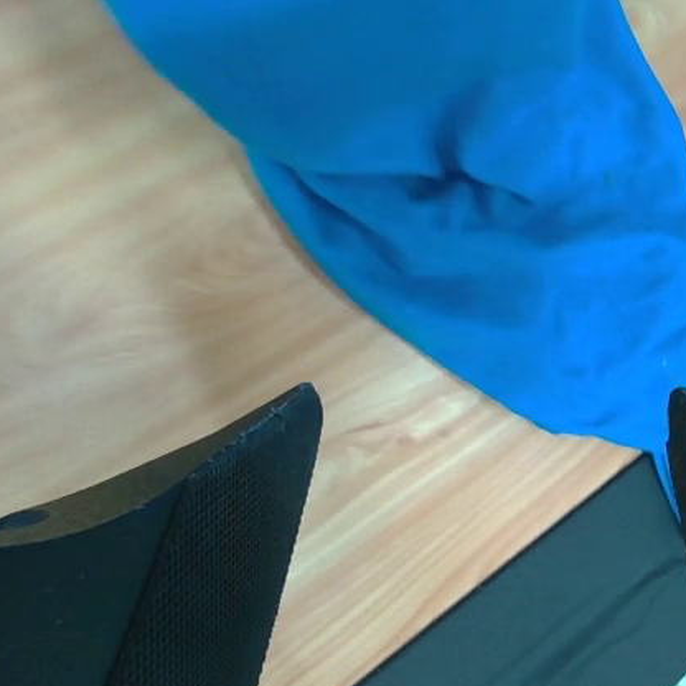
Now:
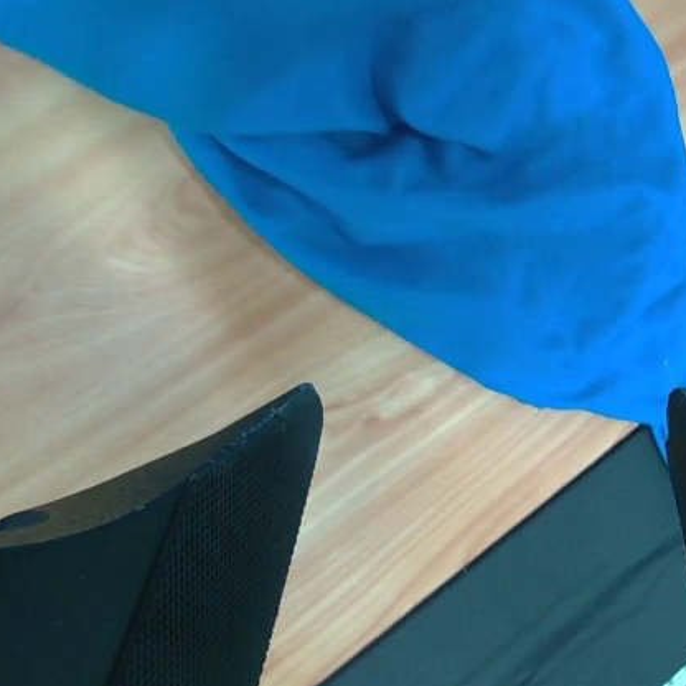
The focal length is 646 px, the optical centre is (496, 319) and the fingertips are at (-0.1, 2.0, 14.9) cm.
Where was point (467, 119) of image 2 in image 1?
[514, 169]
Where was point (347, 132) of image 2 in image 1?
[412, 176]
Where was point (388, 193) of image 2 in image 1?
[441, 232]
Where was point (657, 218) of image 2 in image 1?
[669, 264]
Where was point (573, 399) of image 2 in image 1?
[585, 425]
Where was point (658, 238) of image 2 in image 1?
[670, 281]
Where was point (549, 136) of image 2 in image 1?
[581, 187]
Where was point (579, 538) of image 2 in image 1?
[586, 558]
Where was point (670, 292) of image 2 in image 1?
[677, 331]
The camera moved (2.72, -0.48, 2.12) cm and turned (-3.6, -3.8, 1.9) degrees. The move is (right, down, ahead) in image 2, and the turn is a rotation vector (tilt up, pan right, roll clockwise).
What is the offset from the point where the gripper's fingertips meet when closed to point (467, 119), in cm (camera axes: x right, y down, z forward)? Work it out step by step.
Match in image 1: (514, 169)
Lens distortion: small
Corrected for the turn = (514, 169) rotated by (3.6, 3.8, -1.9) degrees = (552, 124)
Parallax in x = 552 - 467 = 85 px
Pixels from centre = 552 - 496 = 56 px
Depth = (focal length * move right - pixels from centre * move ahead) / parallax = (646 * 2.72 - 56 * 2.12) / 85 = (1757.12 - 118.72) / 85 = 1638.4 / 85 = 19.3 cm
Right of the camera = (x - centre x) * depth / focal length = (467 - 496) * 19.3 / 646 = -0.9 cm
Down from the camera = (y - centre y) * depth / focal length = (119 - 319) * 19.3 / 646 = -6.0 cm
Offset = (right, down, depth) - fingertips = (-0.9, -6.0, 19.3) - (-0.1, 2.0, 14.9) = (-0.8, -8.0, 4.4) cm
Is that point where the fingertips would close? no
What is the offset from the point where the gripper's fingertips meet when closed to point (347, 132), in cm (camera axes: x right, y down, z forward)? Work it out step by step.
Match in image 1: (412, 176)
Lens distortion: small
Corrected for the turn = (412, 176) rotated by (3.6, 3.8, -1.9) degrees = (449, 136)
Parallax in x = 449 - 347 = 102 px
Pixels from centre = 449 - 496 = -47 px
Depth = (focal length * move right - pixels from centre * move ahead) / parallax = (646 * 2.72 - (-47) * 2.12) / 102 = (1757.12 - (-99.64)) / 102 = 1856.76 / 102 = 18.2 cm
Right of the camera = (x - centre x) * depth / focal length = (347 - 496) * 18.2 / 646 = -4.2 cm
Down from the camera = (y - centre y) * depth / focal length = (132 - 319) * 18.2 / 646 = -5.3 cm
Offset = (right, down, depth) - fingertips = (-4.2, -5.3, 18.2) - (-0.1, 2.0, 14.9) = (-4.1, -7.3, 3.3) cm
Is that point where the fingertips would close? no
